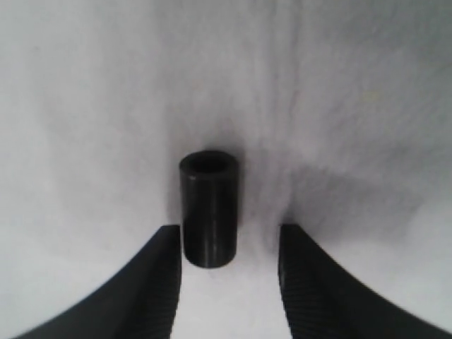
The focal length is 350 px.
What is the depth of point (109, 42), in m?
0.104
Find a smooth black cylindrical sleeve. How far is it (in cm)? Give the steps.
Location: (209, 172)
Endpoints: (209, 150), (209, 267)
Span in pixels = 267 − 150 = 117 px
True span ≈ 3.8 cm
Depth = focal length × true span / span in pixels = 350 × 3.8 / 117 = 11.4 cm
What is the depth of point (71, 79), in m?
0.110
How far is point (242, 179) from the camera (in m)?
0.121
